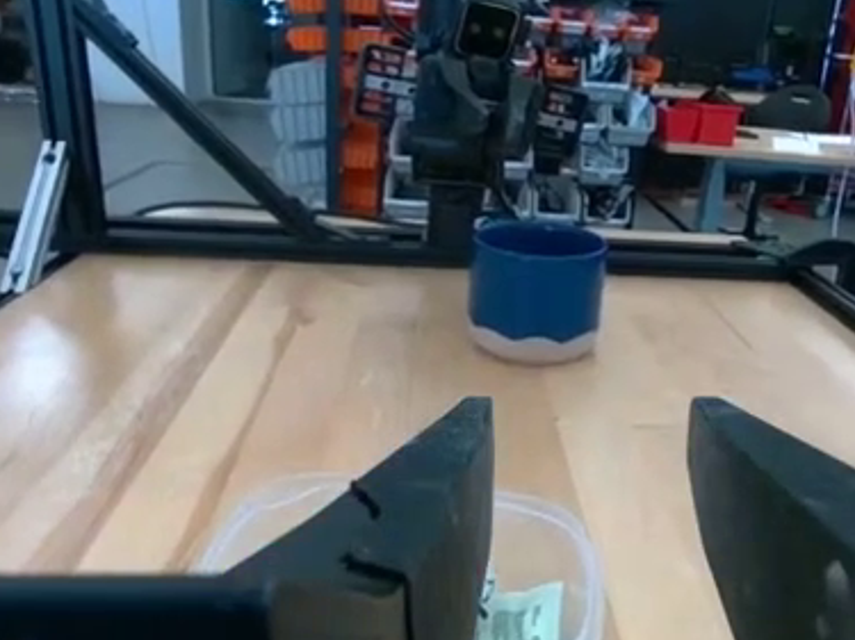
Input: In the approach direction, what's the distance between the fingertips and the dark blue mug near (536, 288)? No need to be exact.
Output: 40 centimeters from the fingertips.
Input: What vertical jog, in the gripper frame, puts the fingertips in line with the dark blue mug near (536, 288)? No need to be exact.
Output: Move 12 centimeters down.
